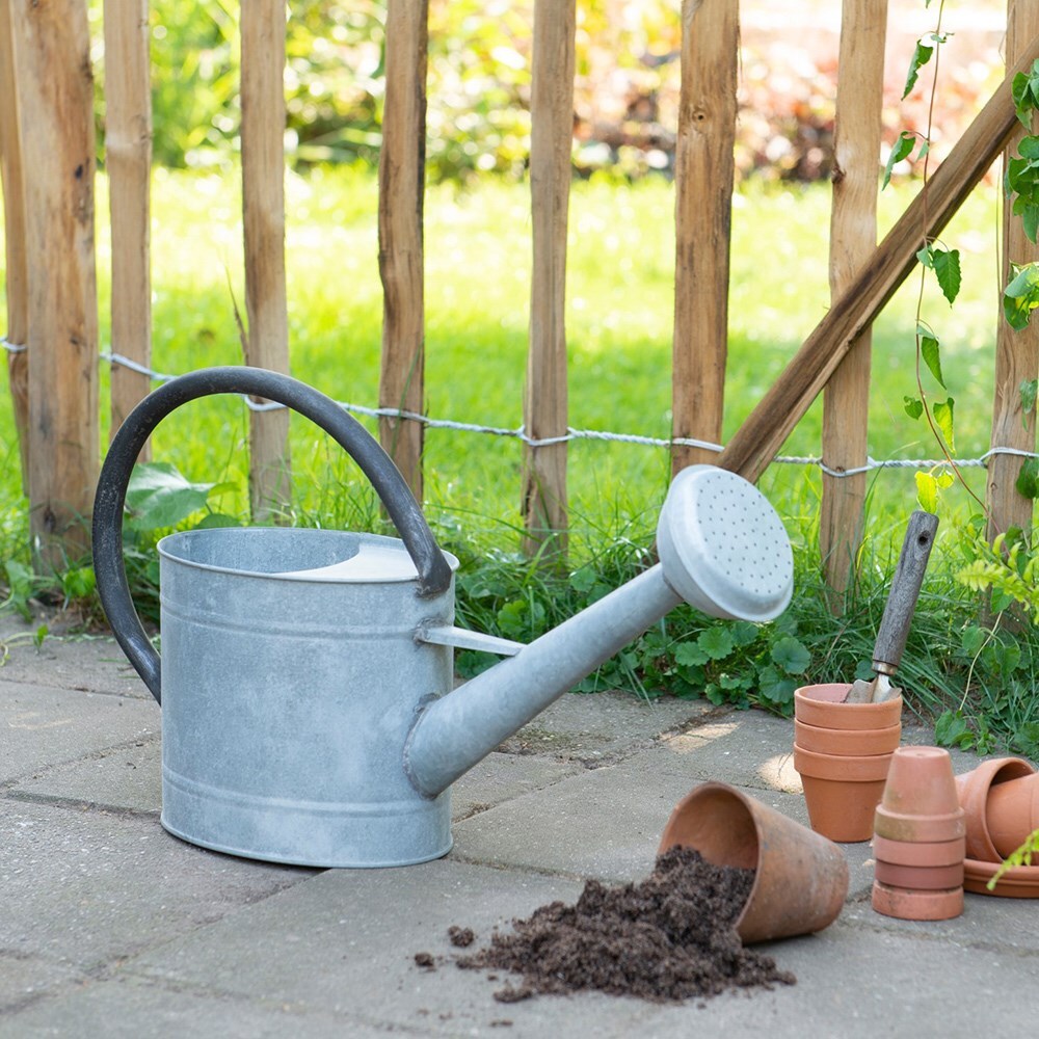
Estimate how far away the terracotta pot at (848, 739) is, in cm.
316.0
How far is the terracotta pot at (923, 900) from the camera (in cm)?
302.6
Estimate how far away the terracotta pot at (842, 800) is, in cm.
317.8
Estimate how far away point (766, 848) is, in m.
2.966
